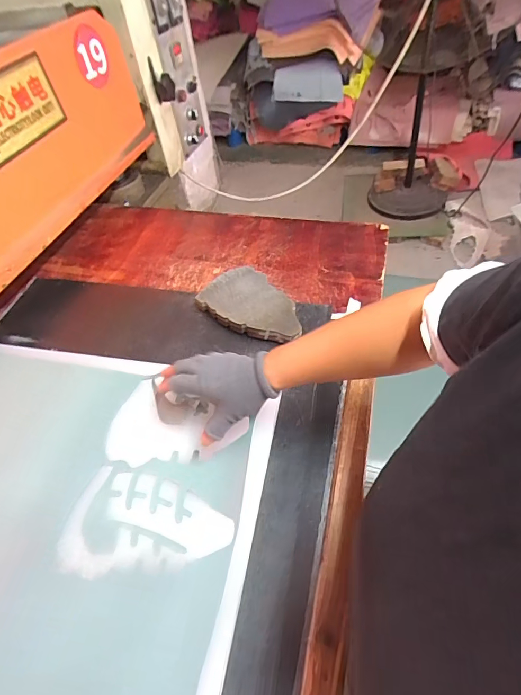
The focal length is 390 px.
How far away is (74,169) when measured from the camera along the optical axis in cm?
77.4

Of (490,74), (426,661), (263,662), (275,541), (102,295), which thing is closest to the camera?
(426,661)

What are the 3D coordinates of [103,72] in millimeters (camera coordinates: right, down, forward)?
(-322, -565, 808)

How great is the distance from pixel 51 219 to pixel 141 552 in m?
0.613

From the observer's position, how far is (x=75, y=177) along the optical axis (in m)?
0.778

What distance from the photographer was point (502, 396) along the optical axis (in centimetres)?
20.6

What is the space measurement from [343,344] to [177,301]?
38.8 cm

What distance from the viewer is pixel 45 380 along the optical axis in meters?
0.586

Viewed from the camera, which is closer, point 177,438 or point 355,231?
point 177,438

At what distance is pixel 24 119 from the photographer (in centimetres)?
66.5

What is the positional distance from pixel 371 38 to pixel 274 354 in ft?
7.734

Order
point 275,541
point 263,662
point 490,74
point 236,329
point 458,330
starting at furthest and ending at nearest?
point 490,74
point 236,329
point 275,541
point 263,662
point 458,330

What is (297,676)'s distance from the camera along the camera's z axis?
36.8 cm

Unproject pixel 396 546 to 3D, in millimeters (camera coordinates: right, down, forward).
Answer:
(79, 115, 227)

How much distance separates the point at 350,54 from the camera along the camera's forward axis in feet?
6.796

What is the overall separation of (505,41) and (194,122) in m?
1.777

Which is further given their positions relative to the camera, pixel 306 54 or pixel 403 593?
pixel 306 54

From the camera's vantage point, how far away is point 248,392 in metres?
0.438

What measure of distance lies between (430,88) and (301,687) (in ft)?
9.416

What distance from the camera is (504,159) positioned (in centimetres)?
214.9

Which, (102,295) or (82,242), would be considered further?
(82,242)

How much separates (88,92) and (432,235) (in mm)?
1712

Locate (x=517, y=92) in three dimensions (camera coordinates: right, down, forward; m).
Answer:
(1.380, -1.365, 2.114)
